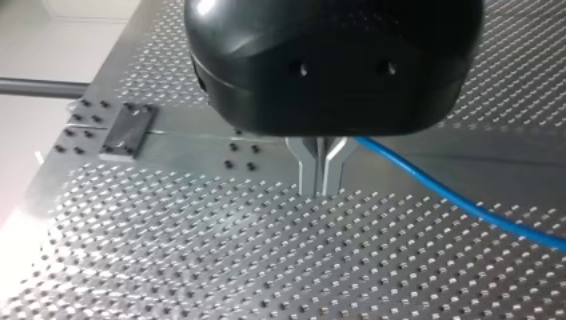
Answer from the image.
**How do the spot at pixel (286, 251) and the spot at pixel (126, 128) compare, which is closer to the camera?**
the spot at pixel (286, 251)

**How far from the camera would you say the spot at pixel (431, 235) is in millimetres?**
458 millimeters

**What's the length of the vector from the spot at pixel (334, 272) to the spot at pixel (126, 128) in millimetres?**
354 millimeters

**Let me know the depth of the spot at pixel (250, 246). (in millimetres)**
463 millimeters

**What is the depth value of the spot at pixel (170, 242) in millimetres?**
476 millimeters

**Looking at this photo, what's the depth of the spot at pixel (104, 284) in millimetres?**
446 millimeters

